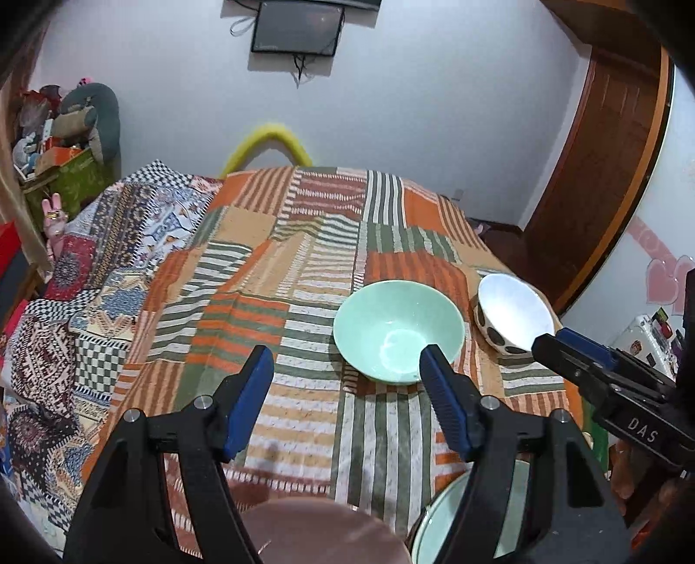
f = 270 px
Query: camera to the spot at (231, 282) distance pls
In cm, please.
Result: around 37.1 cm
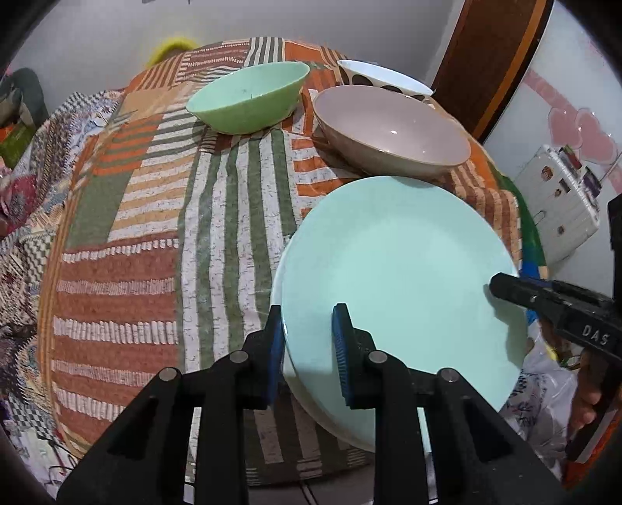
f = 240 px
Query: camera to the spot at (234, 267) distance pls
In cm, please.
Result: around 16.7 cm
